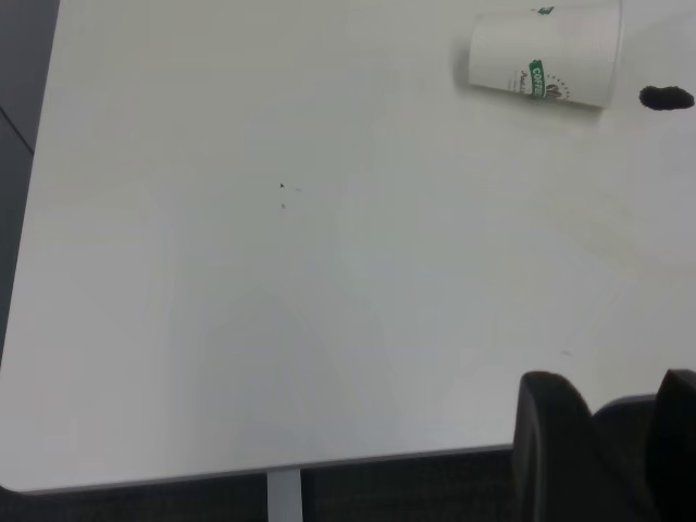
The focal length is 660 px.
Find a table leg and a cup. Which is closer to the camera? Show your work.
Table leg: pixel (285, 495), depth: about 116.2 cm
Cup: pixel (545, 57), depth: about 55.0 cm
Compare the depths: 55.0 < 116.2
Closer to the camera: cup
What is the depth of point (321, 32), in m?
0.642
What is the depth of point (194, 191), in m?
0.566
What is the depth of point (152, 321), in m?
0.515
